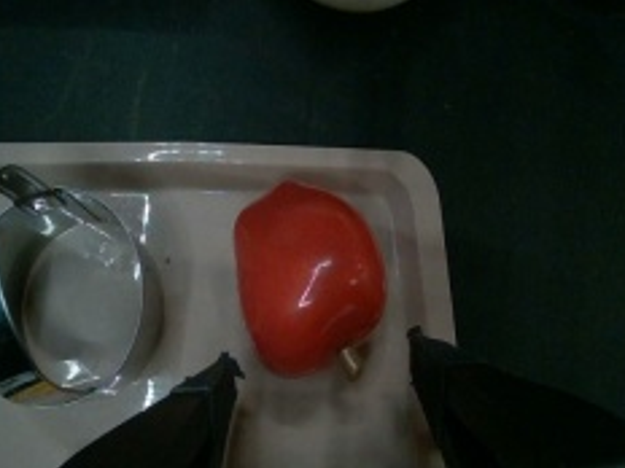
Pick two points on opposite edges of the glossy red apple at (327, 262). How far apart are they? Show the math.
Real size ≈ 4.7 cm
Endpoints: (243, 305), (373, 240)
Size in the image = sqrt((373 - 243)^2 + (305 - 240)^2) = 145 px
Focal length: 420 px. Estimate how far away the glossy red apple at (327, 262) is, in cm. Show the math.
Depth = focal length * real size / size in the image = 420 * 4.7 / 145 = 13.6 cm
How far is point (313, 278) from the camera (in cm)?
13.5
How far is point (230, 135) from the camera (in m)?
0.19
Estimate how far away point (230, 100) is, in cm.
19.1
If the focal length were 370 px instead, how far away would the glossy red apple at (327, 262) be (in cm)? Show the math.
Depth = focal length * real size / size in the image = 370 * 4.7 / 145 = 12.0 cm
